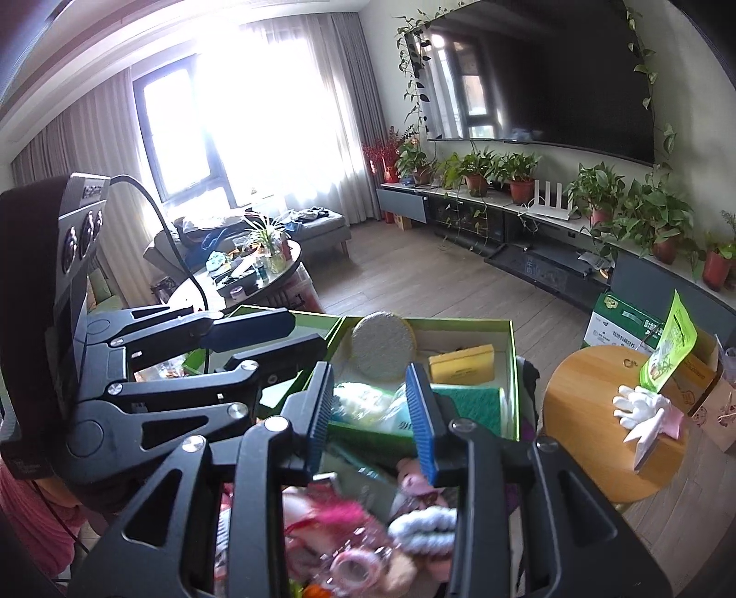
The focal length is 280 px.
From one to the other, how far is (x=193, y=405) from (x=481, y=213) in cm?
169.2

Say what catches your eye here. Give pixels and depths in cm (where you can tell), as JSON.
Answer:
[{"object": "flat green scouring sheet", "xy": [468, 403], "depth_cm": 28.7}, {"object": "yellow rectangular sponge", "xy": [462, 363], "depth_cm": 37.4}, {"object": "fluffy white hair band", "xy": [423, 525]}, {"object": "round wooden side desk", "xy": [598, 460]}]

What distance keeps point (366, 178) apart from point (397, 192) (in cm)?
53.0

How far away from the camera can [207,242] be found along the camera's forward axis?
5.007ft

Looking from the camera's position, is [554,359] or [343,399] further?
[554,359]

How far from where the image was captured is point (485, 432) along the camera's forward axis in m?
0.070

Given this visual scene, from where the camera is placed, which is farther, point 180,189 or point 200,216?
point 180,189

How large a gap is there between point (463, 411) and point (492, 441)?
0.791ft

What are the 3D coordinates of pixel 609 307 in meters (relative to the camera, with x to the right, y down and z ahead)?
(0.898, 0.027, 0.776)

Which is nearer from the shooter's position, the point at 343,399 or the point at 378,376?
the point at 343,399

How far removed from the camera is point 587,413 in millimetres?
378

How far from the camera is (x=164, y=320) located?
133mm

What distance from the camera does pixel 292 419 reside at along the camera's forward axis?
8.1 centimetres

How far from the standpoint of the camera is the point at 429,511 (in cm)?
19.6

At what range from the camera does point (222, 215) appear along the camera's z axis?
5.466ft

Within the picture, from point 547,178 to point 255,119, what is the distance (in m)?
2.348

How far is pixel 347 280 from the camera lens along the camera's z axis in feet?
6.133

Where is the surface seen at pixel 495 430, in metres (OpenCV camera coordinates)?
(0.131, 0.137, 0.252)
